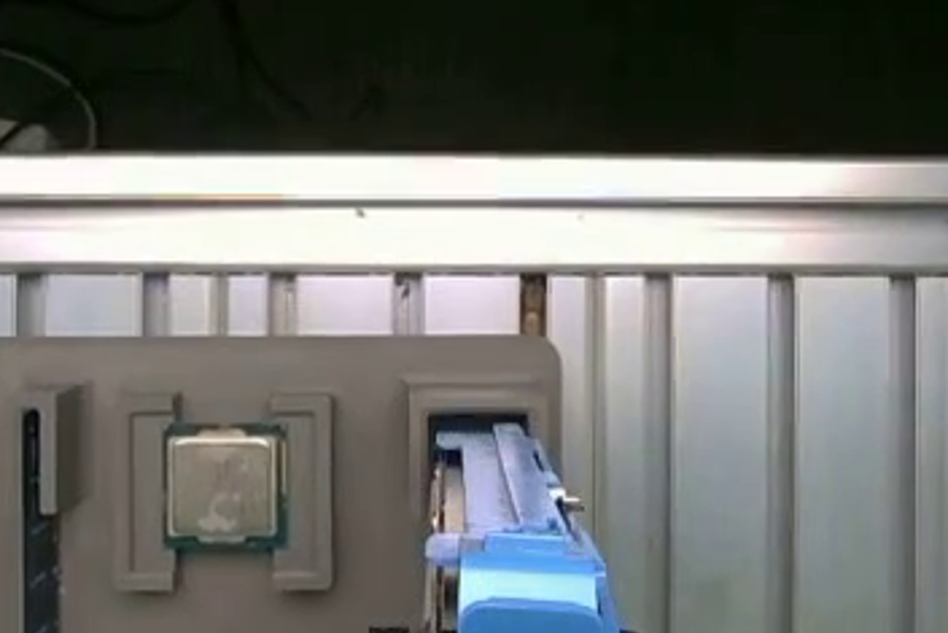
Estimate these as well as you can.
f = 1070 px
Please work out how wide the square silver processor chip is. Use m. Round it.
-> 0.04 meters
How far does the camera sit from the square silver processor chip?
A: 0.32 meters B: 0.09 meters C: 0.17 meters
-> A: 0.32 meters
